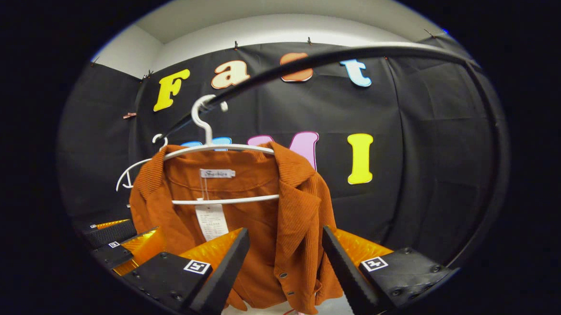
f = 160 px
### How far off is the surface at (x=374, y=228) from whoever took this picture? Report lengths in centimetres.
73.7 cm.

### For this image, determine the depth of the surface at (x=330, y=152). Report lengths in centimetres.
73.1 cm.

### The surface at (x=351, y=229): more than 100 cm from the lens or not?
No.

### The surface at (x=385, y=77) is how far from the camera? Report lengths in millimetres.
745 mm.

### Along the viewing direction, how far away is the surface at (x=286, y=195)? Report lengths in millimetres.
209 mm.

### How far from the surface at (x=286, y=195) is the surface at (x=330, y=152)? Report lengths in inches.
22.8 in.

